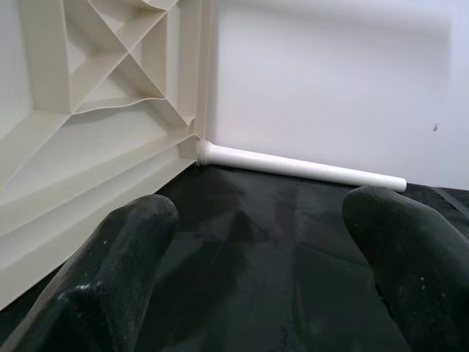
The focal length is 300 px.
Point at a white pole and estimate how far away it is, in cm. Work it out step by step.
Position in the image: (212, 154)
Opposite edges: (198, 151), (405, 180)
Size in pixels = √((405 − 198)² + (180 − 151)²) = 209 px
Real size ≈ 38.8 cm
Depth = focal length × real size ÷ size in pixels = 300 × 38.8 ÷ 209 = 55.7 cm
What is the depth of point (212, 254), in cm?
32.7
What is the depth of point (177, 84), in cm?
41.4
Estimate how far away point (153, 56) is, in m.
0.32
